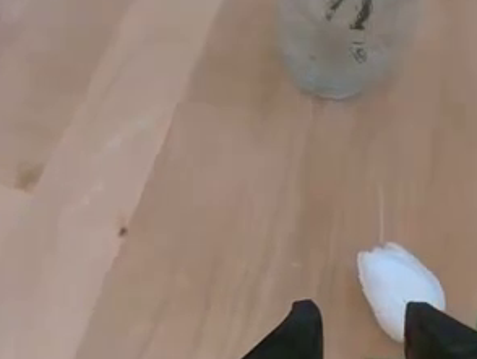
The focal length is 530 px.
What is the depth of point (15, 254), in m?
0.231
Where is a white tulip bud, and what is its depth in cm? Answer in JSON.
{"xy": [398, 280], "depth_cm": 23.6}
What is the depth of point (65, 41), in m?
0.282
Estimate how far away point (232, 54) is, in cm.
30.4
